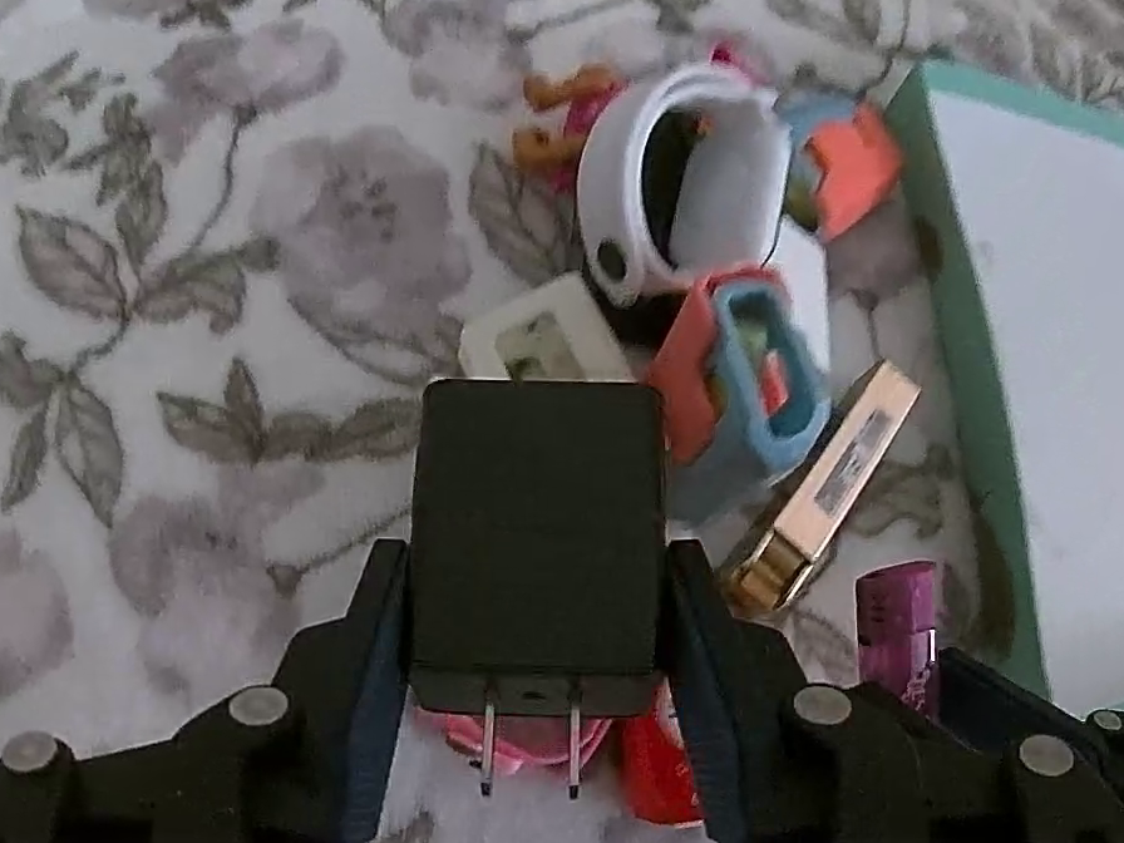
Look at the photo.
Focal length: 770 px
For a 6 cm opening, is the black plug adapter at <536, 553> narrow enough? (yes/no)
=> yes
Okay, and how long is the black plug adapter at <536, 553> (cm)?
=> 5.6 cm
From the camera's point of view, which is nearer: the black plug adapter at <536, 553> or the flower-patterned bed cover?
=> the black plug adapter
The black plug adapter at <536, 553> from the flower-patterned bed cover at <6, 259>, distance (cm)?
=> 20.1 cm
